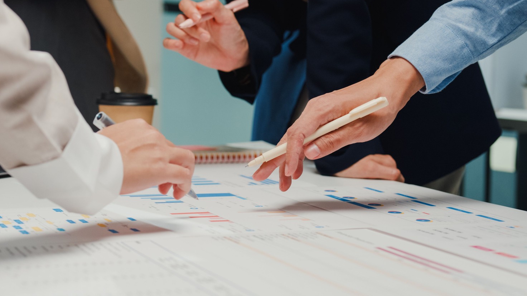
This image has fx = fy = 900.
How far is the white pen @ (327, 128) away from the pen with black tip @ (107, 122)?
about 22.7 cm
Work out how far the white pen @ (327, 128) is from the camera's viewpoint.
about 86.2 cm
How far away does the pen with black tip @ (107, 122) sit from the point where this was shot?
about 93.1 cm
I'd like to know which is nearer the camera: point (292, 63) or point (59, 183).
point (59, 183)
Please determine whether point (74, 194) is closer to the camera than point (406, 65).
yes
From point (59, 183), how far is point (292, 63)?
about 64.4 cm
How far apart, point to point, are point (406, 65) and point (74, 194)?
about 38.7 cm
